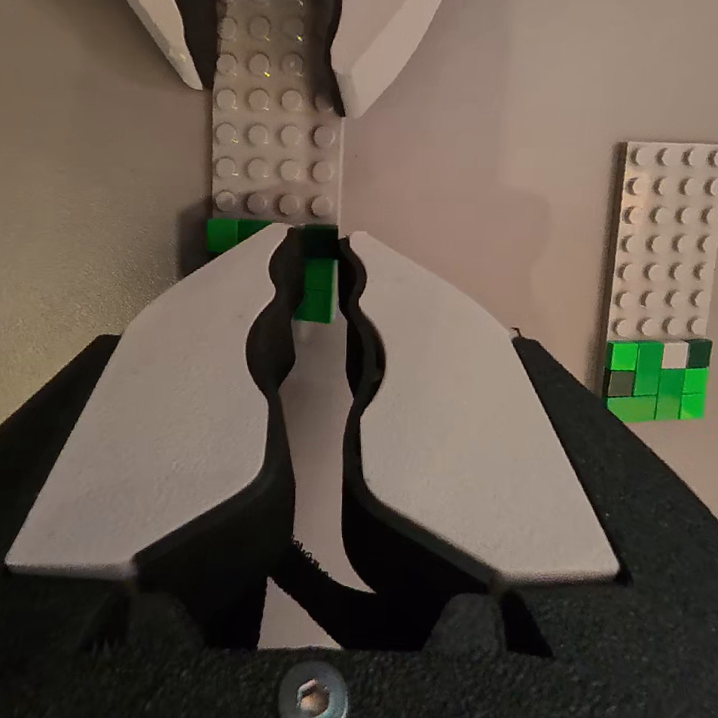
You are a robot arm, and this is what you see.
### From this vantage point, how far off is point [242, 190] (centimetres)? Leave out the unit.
14.6

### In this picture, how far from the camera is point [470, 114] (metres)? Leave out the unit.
0.156

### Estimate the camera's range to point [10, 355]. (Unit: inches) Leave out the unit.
5.9

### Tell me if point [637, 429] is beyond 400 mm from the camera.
no

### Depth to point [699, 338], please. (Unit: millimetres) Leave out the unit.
187

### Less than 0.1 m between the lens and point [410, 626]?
no

